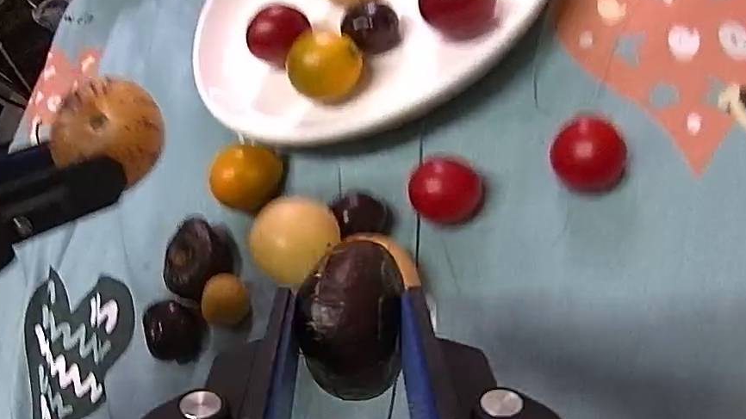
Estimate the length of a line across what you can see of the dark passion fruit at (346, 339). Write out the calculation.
Actual size ≈ 3.8 cm
Edge pixels: (343, 398), (352, 241)
Apparent size = sqrt((352 - 343)^2 + (398 - 241)^2) = 157 px
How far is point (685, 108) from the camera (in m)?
0.203
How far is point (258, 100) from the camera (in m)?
0.326
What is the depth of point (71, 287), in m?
0.347
